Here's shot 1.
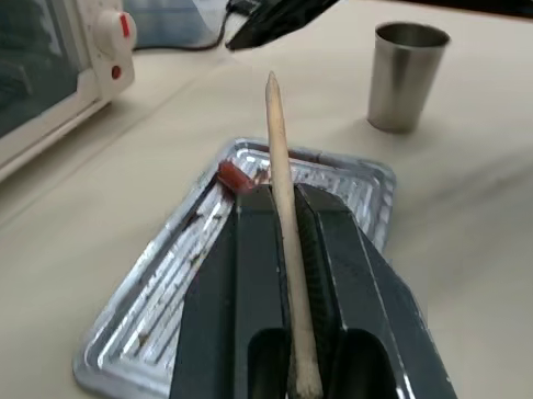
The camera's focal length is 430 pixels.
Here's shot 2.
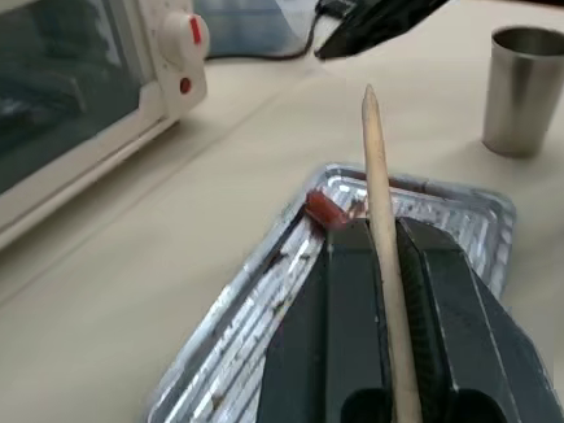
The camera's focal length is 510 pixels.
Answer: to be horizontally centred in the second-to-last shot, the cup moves left.
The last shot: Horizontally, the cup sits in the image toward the right.
